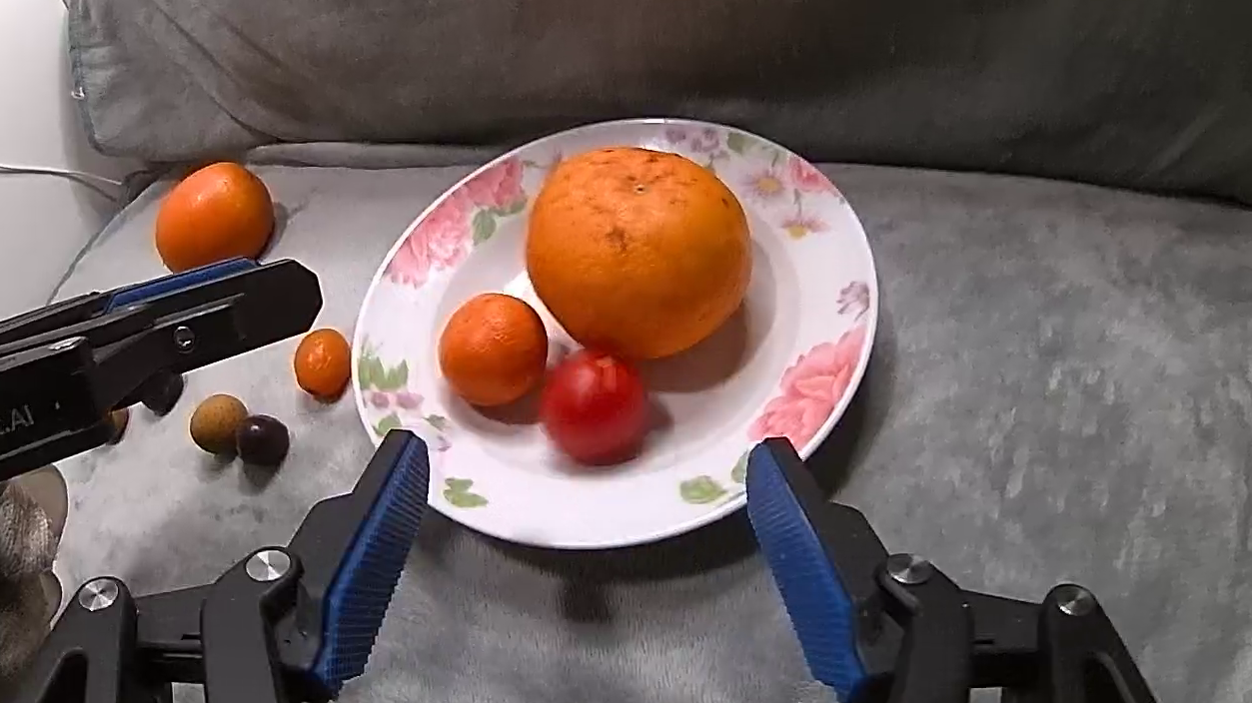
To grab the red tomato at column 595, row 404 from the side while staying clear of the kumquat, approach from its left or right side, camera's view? Right
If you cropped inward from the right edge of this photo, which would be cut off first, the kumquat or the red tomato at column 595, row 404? The red tomato
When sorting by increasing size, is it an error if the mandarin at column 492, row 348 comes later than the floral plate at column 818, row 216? Yes
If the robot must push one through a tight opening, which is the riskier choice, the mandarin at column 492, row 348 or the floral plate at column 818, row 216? The floral plate
